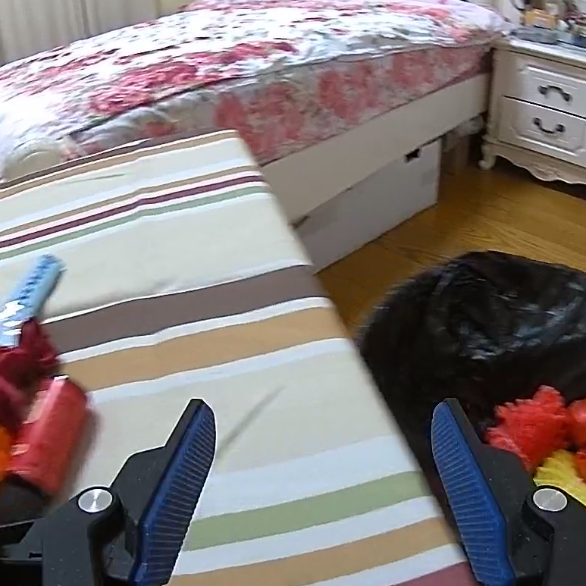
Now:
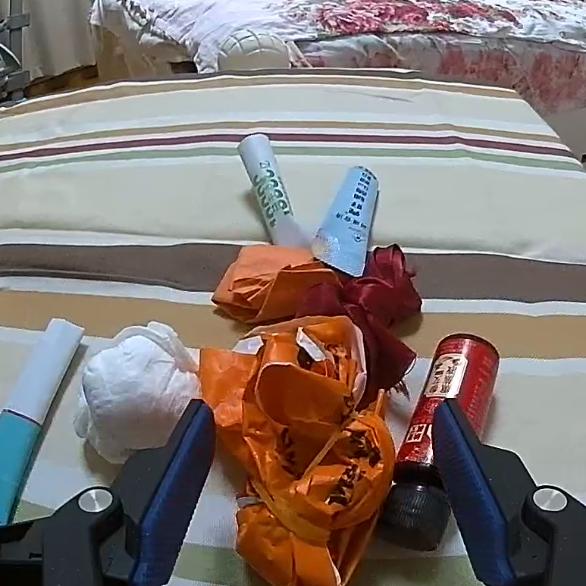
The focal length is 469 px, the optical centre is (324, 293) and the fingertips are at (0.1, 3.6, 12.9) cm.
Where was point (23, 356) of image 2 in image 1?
out of view
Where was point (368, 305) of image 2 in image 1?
out of view
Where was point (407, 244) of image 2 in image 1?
[68, 310]
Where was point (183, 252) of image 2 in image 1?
out of view
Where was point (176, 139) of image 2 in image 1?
out of view
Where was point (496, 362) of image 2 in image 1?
[78, 392]
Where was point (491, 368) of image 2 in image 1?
[74, 401]
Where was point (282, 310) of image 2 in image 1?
out of view
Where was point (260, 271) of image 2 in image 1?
out of view
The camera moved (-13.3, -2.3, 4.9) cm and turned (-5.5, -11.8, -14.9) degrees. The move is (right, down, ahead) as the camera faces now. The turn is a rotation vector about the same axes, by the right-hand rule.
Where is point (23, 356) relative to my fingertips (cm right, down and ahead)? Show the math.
Same point in image 1: out of view, so can't triangulate
Depth ≈ 17.1 cm
Right of the camera ≈ -13.1 cm
Down from the camera ≈ 2.8 cm
Offset = (right, down, depth) - fingertips = (-13.1, 2.8, 17.1) - (0.1, 3.6, 12.9) = (-13.2, -0.8, 4.2) cm
Between the fingers? no
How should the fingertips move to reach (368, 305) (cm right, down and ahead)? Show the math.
Same point in image 1: out of view, so can't triangulate
Depth ≈ 16.2 cm
Right of the camera = (x - centre x) * depth / focal length = (368 - 324) * 16.2 / 469 = 1.5 cm
Down from the camera = (y - centre y) * depth / focal length = (305 - 293) * 16.2 / 469 = 0.4 cm
Offset = (right, down, depth) - fingertips = (1.5, 0.4, 16.2) - (0.1, 3.6, 12.9) = (1.4, -3.2, 3.3) cm
Between the fingers? no
